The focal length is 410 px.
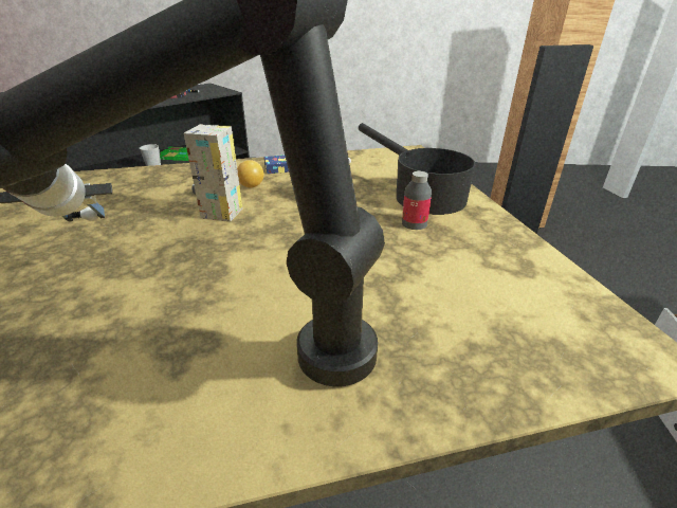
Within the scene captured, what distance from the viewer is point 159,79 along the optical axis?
34.8 centimetres

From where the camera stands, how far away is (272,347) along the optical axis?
0.56 metres

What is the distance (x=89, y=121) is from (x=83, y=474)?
34.7 cm

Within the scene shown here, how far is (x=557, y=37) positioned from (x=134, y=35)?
2274mm

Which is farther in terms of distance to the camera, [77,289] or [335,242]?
[77,289]

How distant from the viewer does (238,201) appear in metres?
0.90

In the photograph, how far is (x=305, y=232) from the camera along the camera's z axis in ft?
1.43

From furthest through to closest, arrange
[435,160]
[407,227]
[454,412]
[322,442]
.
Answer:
[435,160]
[407,227]
[454,412]
[322,442]

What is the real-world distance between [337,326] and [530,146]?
5.942ft

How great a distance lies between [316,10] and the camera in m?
0.33

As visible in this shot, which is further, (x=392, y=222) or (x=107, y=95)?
(x=392, y=222)

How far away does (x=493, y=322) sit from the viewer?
60.9 centimetres

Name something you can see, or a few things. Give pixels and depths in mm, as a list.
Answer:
- box (275, 164): 1090 mm
- ball (250, 174): 978 mm
- bottle (417, 202): 811 mm

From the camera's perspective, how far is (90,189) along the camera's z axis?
55.5cm

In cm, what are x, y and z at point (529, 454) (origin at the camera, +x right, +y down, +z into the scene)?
(62.7, 65.8, 134.8)

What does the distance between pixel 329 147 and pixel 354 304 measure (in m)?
0.18

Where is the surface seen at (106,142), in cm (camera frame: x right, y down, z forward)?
(-110.6, -53.2, 195.4)

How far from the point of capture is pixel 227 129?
0.81 m
